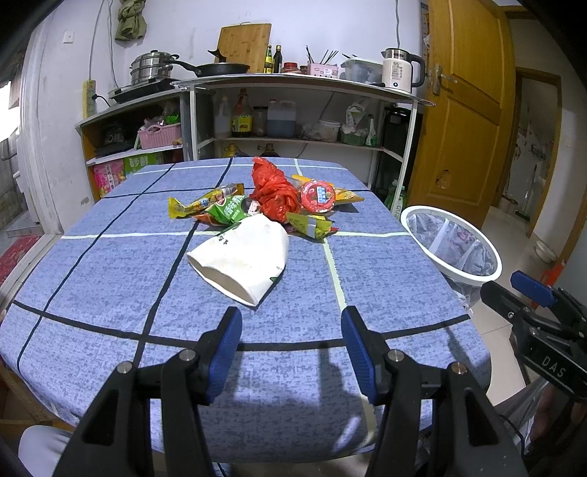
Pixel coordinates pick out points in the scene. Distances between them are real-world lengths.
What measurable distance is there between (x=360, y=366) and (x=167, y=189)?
0.45 metres

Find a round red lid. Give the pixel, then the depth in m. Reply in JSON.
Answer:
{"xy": [317, 195], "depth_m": 0.280}

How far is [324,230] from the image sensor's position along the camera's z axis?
0.25 metres

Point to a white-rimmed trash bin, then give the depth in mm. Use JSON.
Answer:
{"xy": [450, 244], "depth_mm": 438}

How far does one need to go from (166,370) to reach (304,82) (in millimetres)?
1089

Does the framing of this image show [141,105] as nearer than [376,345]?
No

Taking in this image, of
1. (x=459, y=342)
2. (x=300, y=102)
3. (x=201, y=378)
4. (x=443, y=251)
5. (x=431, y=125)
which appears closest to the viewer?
(x=201, y=378)

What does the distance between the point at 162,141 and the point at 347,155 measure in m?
1.09

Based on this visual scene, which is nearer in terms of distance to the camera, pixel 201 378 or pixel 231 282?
pixel 201 378

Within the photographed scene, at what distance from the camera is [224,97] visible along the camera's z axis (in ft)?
3.18

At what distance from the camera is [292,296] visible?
198 millimetres

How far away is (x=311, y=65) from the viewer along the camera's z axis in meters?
0.82

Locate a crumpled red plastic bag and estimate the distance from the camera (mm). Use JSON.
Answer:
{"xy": [273, 191], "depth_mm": 274}

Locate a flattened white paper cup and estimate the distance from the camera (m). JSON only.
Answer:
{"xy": [242, 262], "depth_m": 0.199}

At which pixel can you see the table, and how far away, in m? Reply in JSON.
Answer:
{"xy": [110, 264], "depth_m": 0.206}

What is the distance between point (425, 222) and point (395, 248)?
25.6 centimetres

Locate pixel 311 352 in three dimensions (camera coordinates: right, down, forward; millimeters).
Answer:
(15, 73, 154)

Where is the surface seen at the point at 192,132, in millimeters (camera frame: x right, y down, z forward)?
(-436, -530, 832)

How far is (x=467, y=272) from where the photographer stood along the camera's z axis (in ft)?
1.29

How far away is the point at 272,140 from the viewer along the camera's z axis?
120.8cm

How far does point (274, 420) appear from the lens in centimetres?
11.0

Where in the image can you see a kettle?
(398, 70)

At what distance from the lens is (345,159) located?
1.35 m
